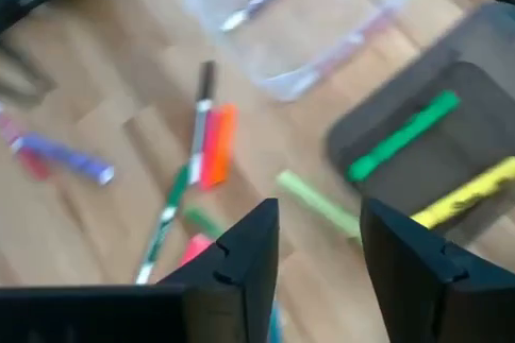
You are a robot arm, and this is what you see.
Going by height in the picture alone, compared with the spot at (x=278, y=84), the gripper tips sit lower.
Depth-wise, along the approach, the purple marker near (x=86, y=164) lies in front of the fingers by 25.6 centimeters.
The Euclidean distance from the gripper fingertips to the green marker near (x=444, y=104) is 27.2 centimeters.
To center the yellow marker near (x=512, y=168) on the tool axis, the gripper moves 18.4 centimeters to the right and 6.3 centimeters down.
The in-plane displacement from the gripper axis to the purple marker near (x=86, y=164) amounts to 24.0 centimeters to the left and 9.1 centimeters down.
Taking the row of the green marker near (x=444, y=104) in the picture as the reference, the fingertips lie below it.
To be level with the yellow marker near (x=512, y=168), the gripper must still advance 18.2 centimeters.
